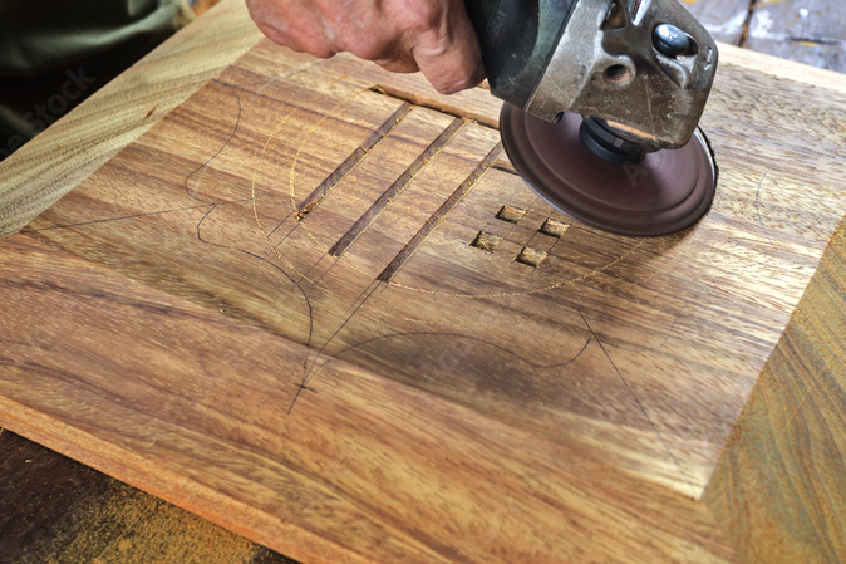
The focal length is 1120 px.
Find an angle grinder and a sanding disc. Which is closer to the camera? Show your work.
Angle grinder: pixel (588, 65), depth ~ 45.9 cm
Sanding disc: pixel (609, 182), depth ~ 53.4 cm
Comparison: 45.9 < 53.4
Closer: angle grinder
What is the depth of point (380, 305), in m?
0.478
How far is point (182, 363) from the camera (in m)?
0.461
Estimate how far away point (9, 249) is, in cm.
49.6
